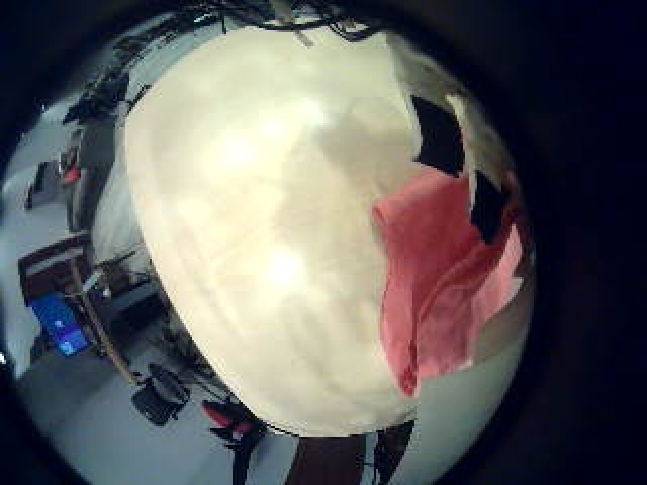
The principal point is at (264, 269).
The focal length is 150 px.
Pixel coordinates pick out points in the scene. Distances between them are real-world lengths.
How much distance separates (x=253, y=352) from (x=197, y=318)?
0.08 m

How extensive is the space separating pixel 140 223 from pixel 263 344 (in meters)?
0.22

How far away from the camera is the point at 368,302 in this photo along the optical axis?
10.2 centimetres

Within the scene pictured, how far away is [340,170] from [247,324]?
15.4 centimetres

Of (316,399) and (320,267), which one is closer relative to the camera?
(320,267)

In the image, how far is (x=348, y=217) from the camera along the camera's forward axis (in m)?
0.09

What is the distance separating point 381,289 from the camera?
96 millimetres

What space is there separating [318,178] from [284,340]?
5.59 inches

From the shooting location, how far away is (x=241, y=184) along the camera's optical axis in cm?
10.7

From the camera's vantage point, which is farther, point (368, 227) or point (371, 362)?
point (371, 362)

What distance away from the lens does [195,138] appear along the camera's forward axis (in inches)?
4.10

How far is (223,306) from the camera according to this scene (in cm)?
15.1

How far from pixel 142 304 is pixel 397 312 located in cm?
199.0

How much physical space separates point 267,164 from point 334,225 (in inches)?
2.53

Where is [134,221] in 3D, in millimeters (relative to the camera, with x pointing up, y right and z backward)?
(501, -1357, -1231)

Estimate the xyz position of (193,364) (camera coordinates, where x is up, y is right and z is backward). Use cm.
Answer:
(-116.8, -86.3, -154.1)

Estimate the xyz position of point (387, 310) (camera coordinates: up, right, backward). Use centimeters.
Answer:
(-3.3, 9.8, -9.7)

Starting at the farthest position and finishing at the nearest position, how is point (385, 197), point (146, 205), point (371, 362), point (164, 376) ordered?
point (164, 376) > point (146, 205) > point (371, 362) > point (385, 197)

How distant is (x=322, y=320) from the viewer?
0.12 metres

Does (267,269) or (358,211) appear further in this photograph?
(267,269)

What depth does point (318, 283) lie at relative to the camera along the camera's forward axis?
11.2 cm

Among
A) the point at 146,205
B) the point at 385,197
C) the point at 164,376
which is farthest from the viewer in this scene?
the point at 164,376

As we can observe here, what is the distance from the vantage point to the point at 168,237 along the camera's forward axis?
0.15 metres
